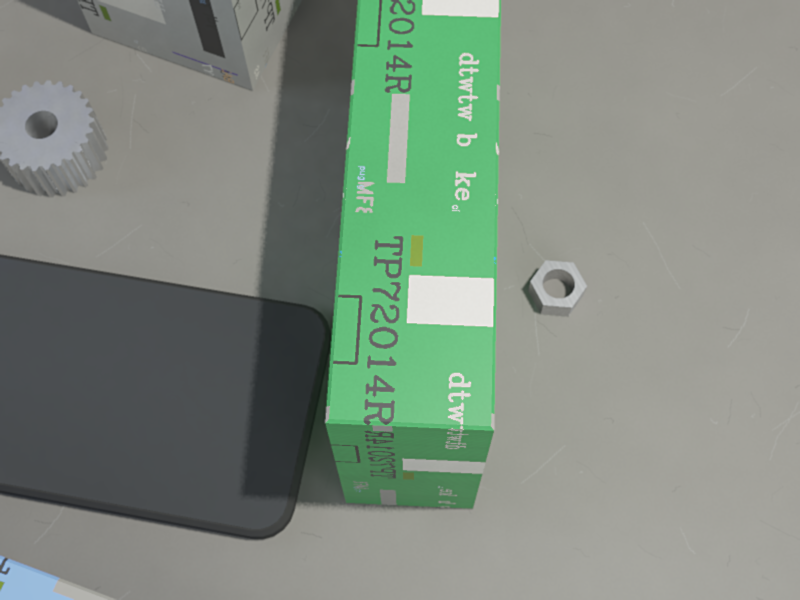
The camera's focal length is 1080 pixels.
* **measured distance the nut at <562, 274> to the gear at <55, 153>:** 0.18 m
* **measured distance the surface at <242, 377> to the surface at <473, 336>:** 0.11 m
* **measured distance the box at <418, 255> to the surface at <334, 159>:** 0.13 m
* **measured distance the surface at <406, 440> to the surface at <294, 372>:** 0.09 m
